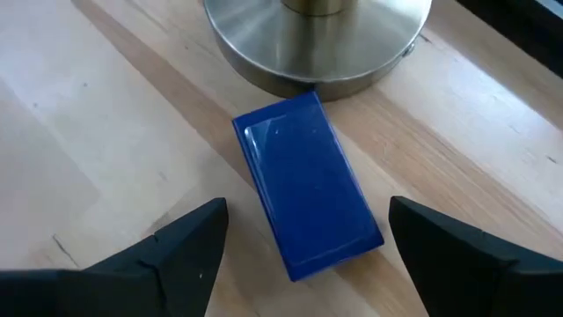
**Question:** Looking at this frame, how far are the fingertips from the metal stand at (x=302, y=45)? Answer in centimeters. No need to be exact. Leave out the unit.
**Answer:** 6

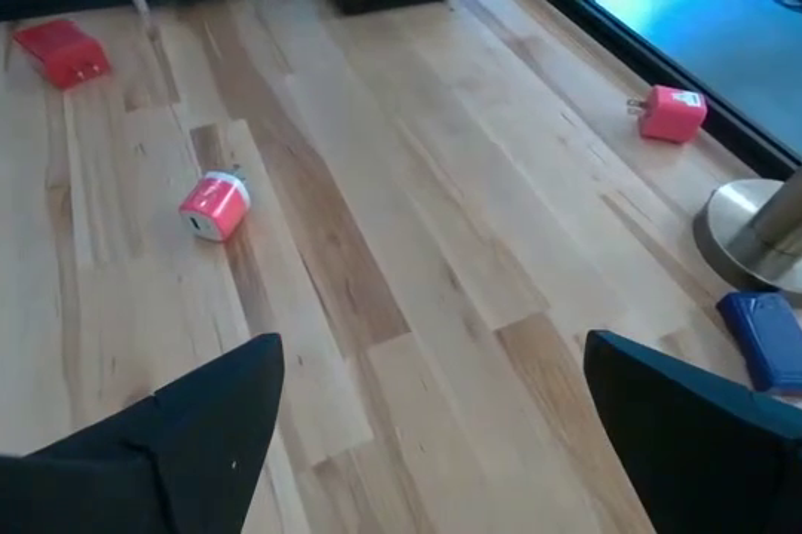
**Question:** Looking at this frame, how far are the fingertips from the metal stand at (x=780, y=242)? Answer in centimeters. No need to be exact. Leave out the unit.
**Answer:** 31

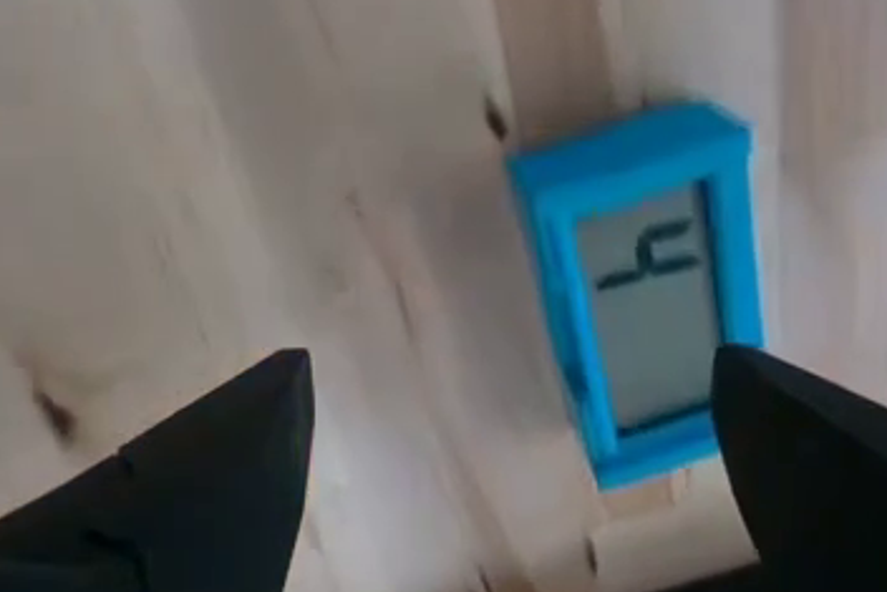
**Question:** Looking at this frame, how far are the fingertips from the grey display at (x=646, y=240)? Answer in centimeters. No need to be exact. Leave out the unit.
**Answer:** 3

